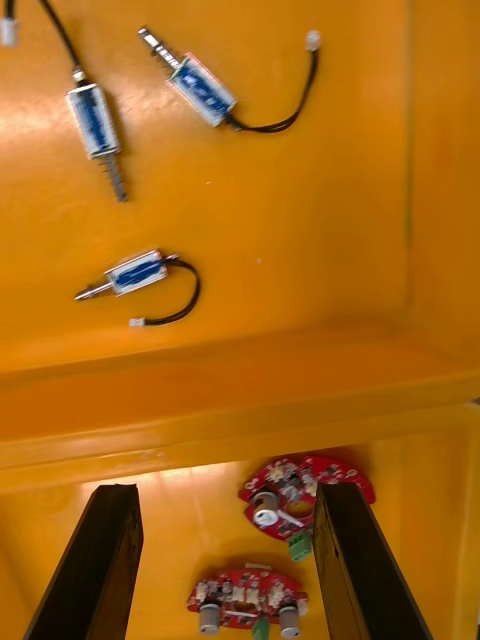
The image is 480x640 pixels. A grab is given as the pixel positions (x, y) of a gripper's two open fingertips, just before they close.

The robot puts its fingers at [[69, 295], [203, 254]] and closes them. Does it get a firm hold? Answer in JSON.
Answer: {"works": true}

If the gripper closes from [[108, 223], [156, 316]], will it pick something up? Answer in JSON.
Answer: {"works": true}

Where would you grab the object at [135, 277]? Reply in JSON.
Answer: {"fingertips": [[125, 235], [144, 305]]}

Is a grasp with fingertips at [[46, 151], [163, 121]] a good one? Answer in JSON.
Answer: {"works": true}

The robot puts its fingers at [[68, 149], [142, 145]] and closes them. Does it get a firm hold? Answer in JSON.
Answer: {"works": true}

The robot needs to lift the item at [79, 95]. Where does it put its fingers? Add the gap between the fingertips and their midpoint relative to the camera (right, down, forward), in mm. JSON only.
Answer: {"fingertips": [[73, 159], [143, 139]], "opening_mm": 37, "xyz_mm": [-61, -81, 196]}

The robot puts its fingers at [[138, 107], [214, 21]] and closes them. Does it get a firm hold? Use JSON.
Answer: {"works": true}

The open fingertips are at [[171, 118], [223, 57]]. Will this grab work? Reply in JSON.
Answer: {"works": true}

